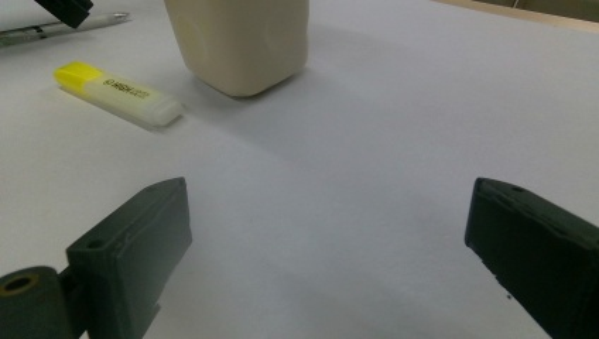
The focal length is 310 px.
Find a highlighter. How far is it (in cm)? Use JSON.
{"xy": [141, 105], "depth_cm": 20.2}
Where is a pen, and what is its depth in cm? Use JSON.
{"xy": [31, 33], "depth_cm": 31.4}
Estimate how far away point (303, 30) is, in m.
0.218
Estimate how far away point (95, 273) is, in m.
0.058
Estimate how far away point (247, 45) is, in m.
0.193
